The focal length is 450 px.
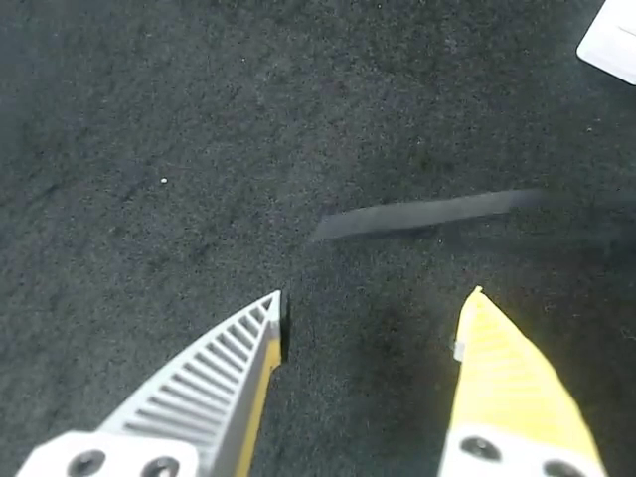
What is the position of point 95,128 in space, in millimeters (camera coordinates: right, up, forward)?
(-89, 44, 191)

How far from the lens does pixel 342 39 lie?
0.638ft

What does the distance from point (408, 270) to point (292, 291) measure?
46 mm

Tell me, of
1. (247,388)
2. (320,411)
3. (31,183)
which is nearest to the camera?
(247,388)

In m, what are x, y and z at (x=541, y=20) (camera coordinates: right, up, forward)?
(0.099, 0.091, 0.193)

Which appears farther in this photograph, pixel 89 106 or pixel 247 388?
pixel 89 106

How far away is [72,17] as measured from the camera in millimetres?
202

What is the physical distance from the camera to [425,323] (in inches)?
6.70

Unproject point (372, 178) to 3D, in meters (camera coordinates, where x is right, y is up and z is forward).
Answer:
(0.026, 0.022, 0.182)

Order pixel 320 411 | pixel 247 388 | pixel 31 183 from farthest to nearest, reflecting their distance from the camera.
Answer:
pixel 31 183 > pixel 320 411 > pixel 247 388

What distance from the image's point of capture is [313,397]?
0.547 ft

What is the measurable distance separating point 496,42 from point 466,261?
0.311ft

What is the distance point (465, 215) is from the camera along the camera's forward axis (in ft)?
0.582

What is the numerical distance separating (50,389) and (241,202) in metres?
0.101

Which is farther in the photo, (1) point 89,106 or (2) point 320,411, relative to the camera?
(1) point 89,106

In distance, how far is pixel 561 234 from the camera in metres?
0.174

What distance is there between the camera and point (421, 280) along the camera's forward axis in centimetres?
17.3

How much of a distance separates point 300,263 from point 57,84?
13.1 cm

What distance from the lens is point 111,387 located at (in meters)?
0.170

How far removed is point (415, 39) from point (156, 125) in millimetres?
116

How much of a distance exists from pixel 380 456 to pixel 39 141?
185mm

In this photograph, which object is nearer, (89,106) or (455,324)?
(455,324)

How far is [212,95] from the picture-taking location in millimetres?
192
